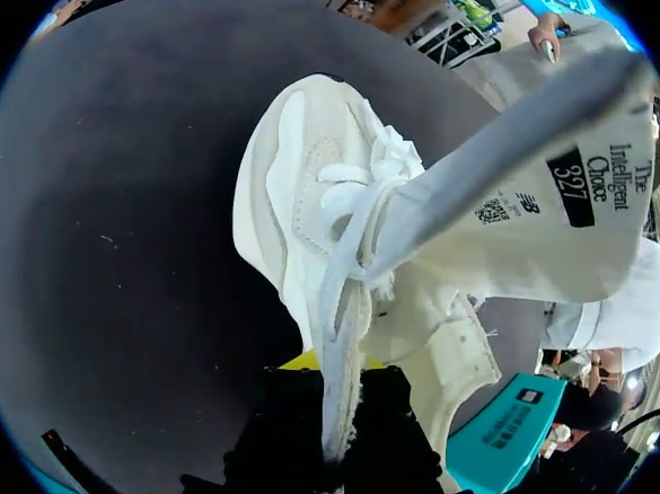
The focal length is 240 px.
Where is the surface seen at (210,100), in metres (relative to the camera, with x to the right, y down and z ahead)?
(-0.097, -0.119, 0.149)

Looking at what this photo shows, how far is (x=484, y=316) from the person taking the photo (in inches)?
11.37

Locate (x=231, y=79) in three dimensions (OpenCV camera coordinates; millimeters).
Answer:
(-86, -146, 157)

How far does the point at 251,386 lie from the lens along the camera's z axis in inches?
5.82

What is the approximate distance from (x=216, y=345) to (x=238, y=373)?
0.027 m

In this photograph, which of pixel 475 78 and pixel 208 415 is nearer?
pixel 208 415

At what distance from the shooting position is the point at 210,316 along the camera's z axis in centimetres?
14.2

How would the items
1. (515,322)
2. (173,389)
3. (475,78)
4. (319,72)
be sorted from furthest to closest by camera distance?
(475,78) → (515,322) → (319,72) → (173,389)

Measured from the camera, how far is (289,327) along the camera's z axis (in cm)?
16.6

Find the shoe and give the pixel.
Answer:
[316, 201]

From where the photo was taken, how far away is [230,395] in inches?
5.51

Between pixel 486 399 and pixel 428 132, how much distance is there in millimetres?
458

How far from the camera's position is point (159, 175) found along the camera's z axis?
132 millimetres

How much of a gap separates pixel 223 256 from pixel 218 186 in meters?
0.050

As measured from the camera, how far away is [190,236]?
0.141 meters

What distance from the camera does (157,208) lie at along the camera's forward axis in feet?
0.429

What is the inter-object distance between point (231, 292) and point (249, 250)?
34mm

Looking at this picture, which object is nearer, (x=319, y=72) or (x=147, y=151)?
(x=147, y=151)
